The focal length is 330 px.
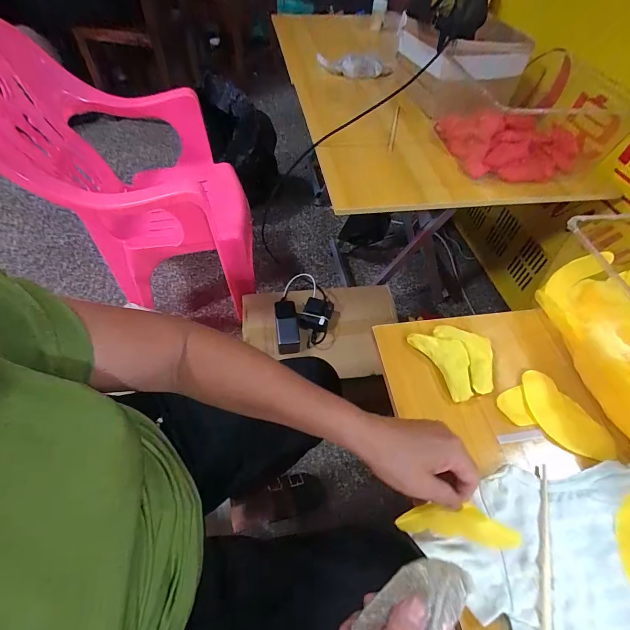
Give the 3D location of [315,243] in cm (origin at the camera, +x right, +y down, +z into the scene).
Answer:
(0.3, -28.9, 133.5)

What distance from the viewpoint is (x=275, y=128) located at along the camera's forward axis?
1.303 m

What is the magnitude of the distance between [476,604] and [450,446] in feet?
0.538

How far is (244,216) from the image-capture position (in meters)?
1.000

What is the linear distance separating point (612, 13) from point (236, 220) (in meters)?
1.668

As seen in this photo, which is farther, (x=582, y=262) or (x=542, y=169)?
(x=542, y=169)

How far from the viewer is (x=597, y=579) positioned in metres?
0.325

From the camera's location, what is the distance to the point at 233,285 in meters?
0.923

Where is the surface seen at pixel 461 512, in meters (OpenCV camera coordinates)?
(0.133, 0.179, 0.299)

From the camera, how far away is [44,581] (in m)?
0.184

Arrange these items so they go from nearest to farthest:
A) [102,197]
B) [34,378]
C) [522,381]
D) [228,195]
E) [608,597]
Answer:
[34,378], [608,597], [522,381], [102,197], [228,195]

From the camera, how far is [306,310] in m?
0.869

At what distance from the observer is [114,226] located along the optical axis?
835 millimetres

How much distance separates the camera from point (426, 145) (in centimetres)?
69.4

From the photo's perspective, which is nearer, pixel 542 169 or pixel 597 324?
pixel 597 324

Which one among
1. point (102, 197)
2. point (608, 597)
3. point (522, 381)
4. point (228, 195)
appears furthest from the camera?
point (228, 195)

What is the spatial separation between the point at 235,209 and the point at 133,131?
4.041 ft

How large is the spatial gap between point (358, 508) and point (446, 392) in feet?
1.707

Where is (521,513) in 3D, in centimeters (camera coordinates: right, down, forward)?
(22.1, 21.3, 35.3)

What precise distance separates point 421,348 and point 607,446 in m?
0.238

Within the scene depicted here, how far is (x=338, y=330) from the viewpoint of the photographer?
0.868 m

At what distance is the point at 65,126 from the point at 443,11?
927 millimetres

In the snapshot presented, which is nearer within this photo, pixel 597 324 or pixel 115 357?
pixel 115 357
